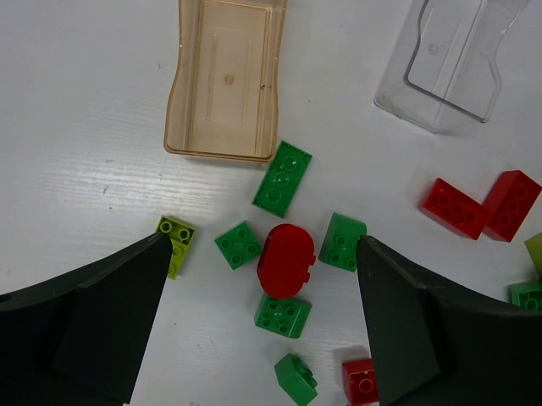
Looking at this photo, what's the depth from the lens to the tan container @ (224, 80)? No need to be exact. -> The depth is 30 cm.
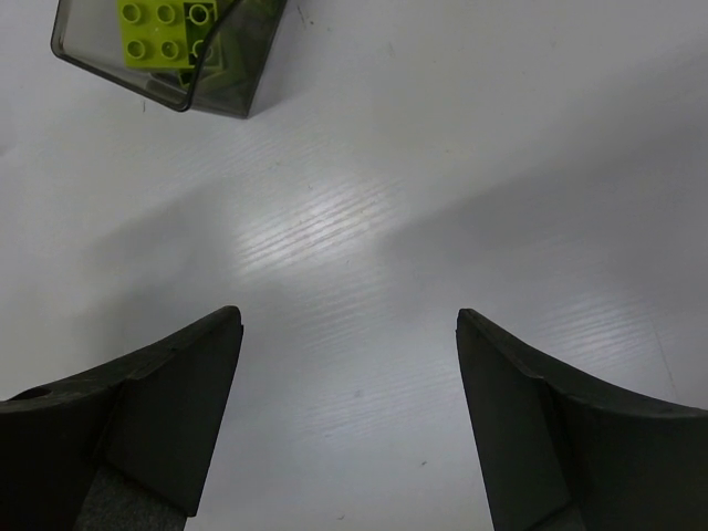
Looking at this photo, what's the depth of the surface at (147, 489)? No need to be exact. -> The depth is 9 cm.
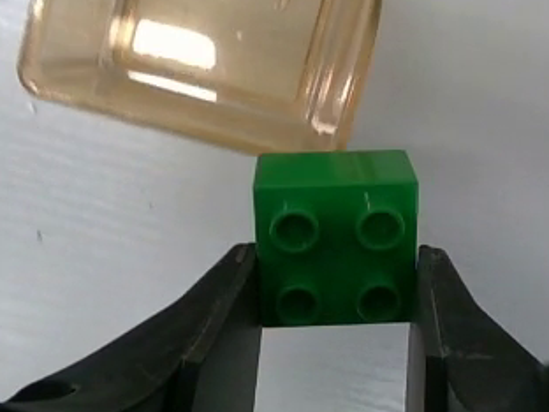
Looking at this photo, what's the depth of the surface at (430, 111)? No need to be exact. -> The depth is 24 cm.
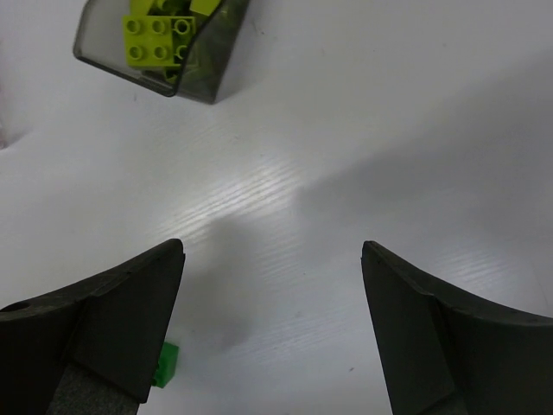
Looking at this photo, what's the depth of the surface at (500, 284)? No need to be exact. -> The depth is 24 cm.
